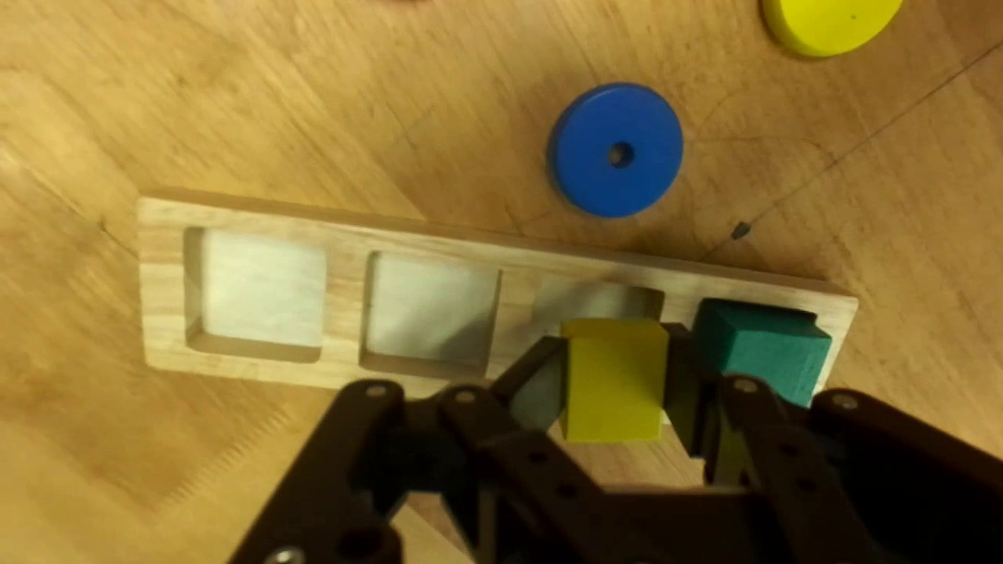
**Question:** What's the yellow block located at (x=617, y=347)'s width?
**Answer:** Around 2.6 centimetres

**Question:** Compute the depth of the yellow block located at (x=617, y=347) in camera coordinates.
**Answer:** Around 15.1 centimetres

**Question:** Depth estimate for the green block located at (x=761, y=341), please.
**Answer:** Around 16.9 centimetres

